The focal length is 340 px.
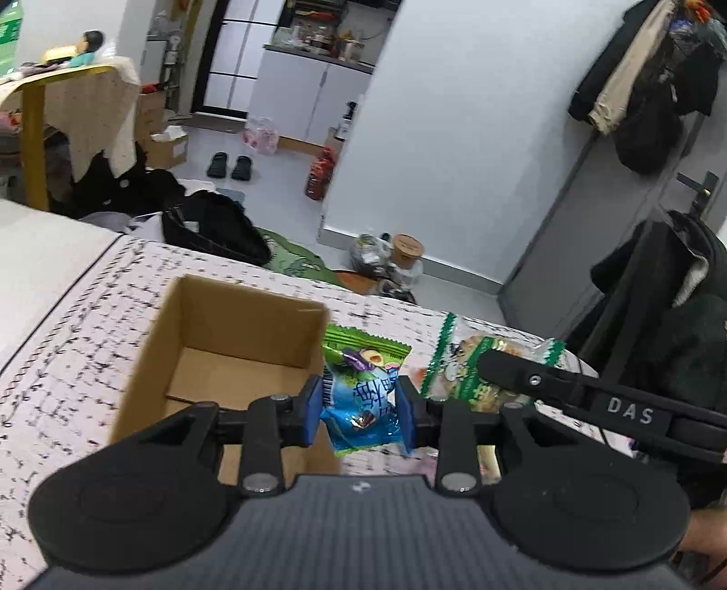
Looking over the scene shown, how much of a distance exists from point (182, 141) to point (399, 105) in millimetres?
1262

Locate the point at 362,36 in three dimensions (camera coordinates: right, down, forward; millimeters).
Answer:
(21, -2190, 2127)

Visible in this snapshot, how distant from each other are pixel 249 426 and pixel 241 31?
3.26 m

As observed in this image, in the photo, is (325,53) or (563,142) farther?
(325,53)

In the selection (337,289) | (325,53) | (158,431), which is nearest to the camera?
(158,431)

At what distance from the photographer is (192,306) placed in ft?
1.02

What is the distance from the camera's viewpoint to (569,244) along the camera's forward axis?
1192 millimetres

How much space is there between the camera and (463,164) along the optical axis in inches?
49.55

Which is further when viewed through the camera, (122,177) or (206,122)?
(206,122)

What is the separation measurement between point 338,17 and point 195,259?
2.71 metres

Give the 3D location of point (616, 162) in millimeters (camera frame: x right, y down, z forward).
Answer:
(1000, -550, 946)

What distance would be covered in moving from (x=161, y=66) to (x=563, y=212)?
3.02 meters

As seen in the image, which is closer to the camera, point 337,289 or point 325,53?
point 337,289

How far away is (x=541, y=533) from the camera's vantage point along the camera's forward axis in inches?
1.60

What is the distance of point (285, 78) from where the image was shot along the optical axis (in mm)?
2002

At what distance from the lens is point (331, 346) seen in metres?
0.15

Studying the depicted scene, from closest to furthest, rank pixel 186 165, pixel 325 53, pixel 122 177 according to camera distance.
pixel 122 177, pixel 186 165, pixel 325 53

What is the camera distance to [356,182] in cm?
134.3

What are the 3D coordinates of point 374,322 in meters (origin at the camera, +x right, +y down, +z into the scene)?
(0.020, 0.027, 0.469)

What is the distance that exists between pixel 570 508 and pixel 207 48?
338.9 centimetres

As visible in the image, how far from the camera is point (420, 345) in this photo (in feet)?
1.51

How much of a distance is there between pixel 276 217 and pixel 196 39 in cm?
223.8

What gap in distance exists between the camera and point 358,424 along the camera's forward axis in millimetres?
141
